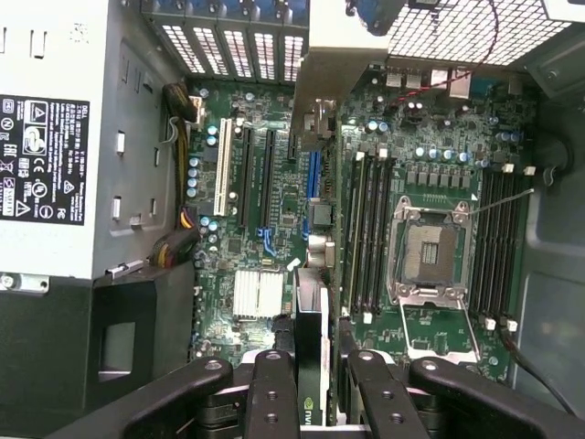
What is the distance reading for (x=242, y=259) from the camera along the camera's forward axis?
1.096 feet

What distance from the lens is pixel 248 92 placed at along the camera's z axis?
0.328 meters

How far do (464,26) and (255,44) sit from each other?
0.143 metres

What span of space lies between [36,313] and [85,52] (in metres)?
0.138

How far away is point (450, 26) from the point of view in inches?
9.59

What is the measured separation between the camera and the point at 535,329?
0.321 m

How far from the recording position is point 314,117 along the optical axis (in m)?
0.137

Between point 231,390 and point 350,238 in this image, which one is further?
point 350,238

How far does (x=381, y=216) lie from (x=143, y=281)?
0.214 m

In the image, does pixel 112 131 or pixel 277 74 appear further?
pixel 277 74

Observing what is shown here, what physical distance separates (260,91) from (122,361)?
9.67 inches

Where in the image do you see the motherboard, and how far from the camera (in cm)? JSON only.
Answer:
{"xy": [274, 210], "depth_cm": 33.3}

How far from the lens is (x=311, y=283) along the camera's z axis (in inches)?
5.39

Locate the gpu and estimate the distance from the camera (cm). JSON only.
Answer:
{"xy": [312, 365], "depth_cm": 12.1}

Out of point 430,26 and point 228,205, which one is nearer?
point 430,26

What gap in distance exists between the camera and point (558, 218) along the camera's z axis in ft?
1.003

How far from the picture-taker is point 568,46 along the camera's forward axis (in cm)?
24.5

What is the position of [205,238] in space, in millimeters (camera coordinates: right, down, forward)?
(-80, 13, 332)

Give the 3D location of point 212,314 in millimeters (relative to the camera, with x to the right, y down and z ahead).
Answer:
(-74, 84, 335)
